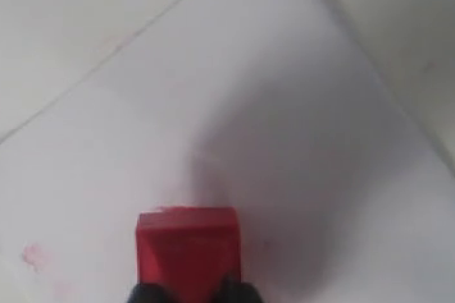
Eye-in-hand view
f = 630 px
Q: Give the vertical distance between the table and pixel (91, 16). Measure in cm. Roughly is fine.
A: Its height is 0 cm.
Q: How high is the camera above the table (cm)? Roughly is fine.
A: It's 13 cm up.
